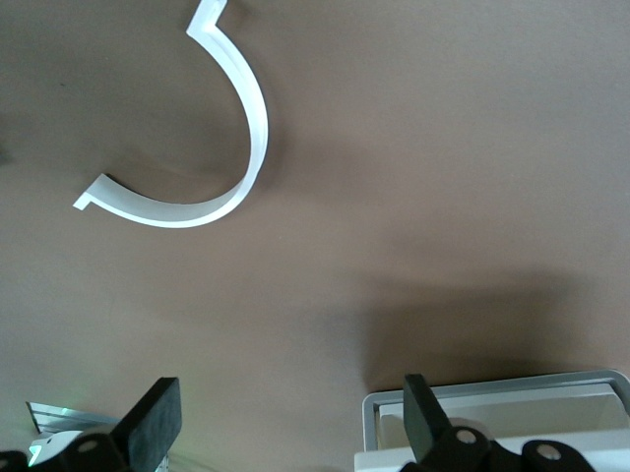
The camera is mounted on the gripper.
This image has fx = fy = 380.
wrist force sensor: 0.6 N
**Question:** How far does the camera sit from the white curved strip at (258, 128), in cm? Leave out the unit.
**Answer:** 26

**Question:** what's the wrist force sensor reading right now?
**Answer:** the wrist force sensor reads 0.6 N.

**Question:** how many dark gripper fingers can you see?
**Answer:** there are two dark gripper fingers.

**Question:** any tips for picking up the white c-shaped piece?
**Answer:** pinch it gently across its thin band

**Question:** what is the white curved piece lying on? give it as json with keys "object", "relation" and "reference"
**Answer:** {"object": "white curved piece", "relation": "on", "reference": "brownish flat surface"}

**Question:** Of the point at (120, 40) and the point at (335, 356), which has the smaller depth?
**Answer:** point at (120, 40)

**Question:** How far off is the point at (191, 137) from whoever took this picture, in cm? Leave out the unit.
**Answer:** 28

